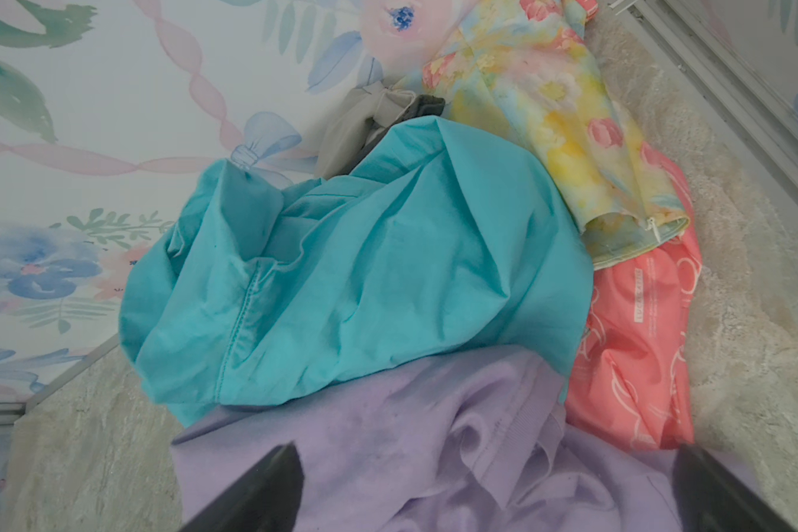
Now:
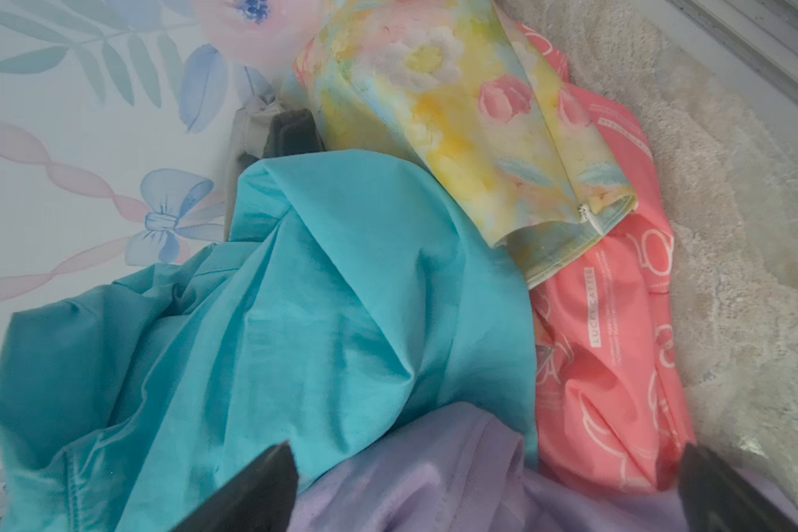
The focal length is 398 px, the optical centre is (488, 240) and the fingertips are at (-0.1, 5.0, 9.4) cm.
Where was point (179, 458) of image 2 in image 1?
[326, 299]
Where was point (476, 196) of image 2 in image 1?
[585, 184]
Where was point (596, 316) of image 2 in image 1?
[641, 300]
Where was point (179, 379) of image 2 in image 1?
[327, 248]
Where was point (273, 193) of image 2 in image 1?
[413, 146]
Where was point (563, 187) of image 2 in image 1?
[638, 201]
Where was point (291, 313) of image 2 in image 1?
[426, 226]
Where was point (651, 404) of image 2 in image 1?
[670, 376]
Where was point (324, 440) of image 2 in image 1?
[431, 324]
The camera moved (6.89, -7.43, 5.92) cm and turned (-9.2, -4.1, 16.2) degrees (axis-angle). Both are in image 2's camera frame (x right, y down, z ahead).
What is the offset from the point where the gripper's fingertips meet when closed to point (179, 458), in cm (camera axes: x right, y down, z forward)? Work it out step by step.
Match in image 1: (326, 299)
Lens distortion: small
With the camera's turn undone = (326, 299) rotated by (9.2, 4.1, -16.2) degrees = (374, 272)
Parallax in x = 374 - 179 = 195 px
Pixels from centre = 374 - 488 = -114 px
Depth = (focal length * move right - pixels from centre * move ahead) / parallax = (398 * 6.89 - (-114) * 5.92) / 195 = (2742.22 - (-674.88)) / 195 = 3417.1 / 195 = 17.5 cm
Right of the camera ~ -13.6 cm
Down from the camera ~ 9.0 cm
From the fingertips = (right, down, depth) - fingertips = (-13.6, 9.0, 17.5) - (-0.1, 5.0, 9.4) = (-13.5, 4.0, 8.1) cm
Between the fingers? no
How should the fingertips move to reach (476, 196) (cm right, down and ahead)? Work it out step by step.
Match in image 1: (585, 184)
Lens distortion: small
With the camera's turn undone = (585, 184) rotated by (9.2, 4.1, -16.2) degrees = (590, 85)
Parallax in x = 590 - 476 = 114 px
Pixels from centre = 590 - 488 = 102 px
Depth = (focal length * move right - pixels from centre * move ahead) / parallax = (398 * 6.89 - 102 * 5.92) / 114 = (2742.22 - 603.84) / 114 = 2138.38 / 114 = 18.8 cm
Right of the camera = (x - centre x) * depth / focal length = (476 - 488) * 18.8 / 398 = -0.6 cm
Down from the camera = (y - centre y) * depth / focal length = (196 - 240) * 18.8 / 398 = -2.1 cm
From the fingertips = (right, down, depth) - fingertips = (-0.6, -2.1, 18.8) - (-0.1, 5.0, 9.4) = (-0.5, -7.1, 9.4) cm
Between the fingers? no
